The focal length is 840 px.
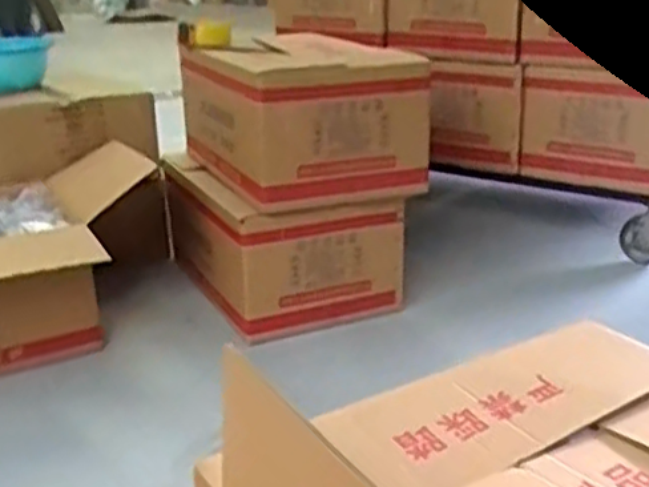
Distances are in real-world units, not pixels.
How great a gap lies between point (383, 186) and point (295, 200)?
197 millimetres

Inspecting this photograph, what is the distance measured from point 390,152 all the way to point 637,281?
2.443 feet

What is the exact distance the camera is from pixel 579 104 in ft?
6.754

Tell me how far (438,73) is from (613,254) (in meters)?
0.636

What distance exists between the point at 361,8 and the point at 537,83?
53.8cm

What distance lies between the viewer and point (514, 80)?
2.103 metres

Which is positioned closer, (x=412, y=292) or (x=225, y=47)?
(x=225, y=47)

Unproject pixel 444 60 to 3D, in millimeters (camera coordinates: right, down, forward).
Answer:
(304, -462, 2117)

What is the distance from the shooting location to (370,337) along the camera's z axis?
1697mm

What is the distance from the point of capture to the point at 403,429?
0.981m

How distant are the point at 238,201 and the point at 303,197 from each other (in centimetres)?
17.2

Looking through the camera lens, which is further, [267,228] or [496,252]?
[496,252]

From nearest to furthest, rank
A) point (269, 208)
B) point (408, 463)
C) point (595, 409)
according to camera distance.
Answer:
point (408, 463), point (595, 409), point (269, 208)

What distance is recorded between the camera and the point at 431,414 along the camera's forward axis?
101.3 cm

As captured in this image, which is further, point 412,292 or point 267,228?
point 412,292

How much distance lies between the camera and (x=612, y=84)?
203.5cm

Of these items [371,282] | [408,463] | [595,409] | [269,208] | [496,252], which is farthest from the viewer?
[496,252]

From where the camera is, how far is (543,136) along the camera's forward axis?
208.6 cm

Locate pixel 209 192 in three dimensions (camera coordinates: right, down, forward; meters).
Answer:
(-0.239, -0.106, 1.756)

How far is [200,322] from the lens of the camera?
1.573 m

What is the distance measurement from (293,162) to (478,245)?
27.25 inches

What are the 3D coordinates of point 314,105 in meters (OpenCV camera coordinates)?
(-0.019, -0.267, 1.629)

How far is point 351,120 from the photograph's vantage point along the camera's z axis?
165.5cm
